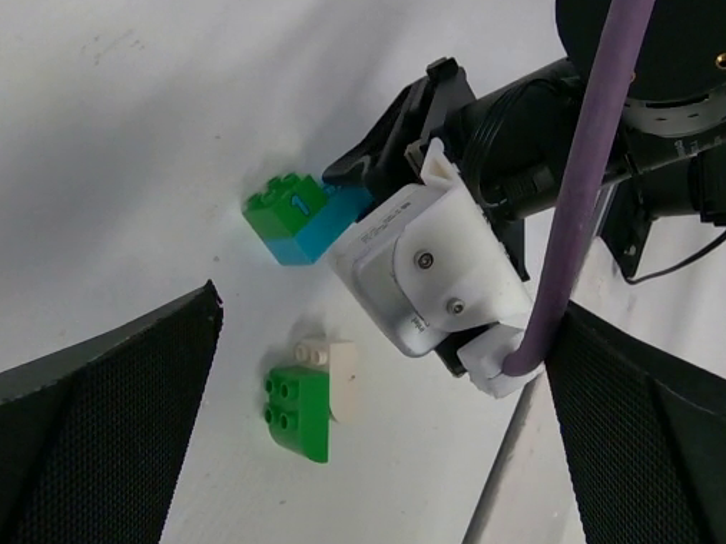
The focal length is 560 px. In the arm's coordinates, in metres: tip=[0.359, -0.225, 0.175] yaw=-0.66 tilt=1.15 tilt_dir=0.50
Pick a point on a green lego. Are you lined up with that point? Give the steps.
Green lego: pixel (297, 413)
Where the gripper would land, going straight down: (164, 296)
Error right in the image ≈ 0.062 m
Error up in the image ≈ -0.059 m
Image right, in the arm's axes = (cos(yaw), sin(yaw)) = (cos(-0.66), sin(-0.66)) = (0.790, -0.613)
Image up, in the arm's axes = (-sin(yaw), cos(yaw)) = (0.613, 0.790)
Move = error right × image right + error up × image up = 0.062 × (0.790, -0.613) + (-0.059) × (0.613, 0.790) = (0.013, -0.085) m
New position = tip + move = (0.359, -0.225) + (0.013, -0.085) = (0.372, -0.310) m
Length of the move = √(0.013² + (-0.085)²) = 0.086 m
Lined up (within 0.02 m)? 0.086 ≥ 0.02, so no
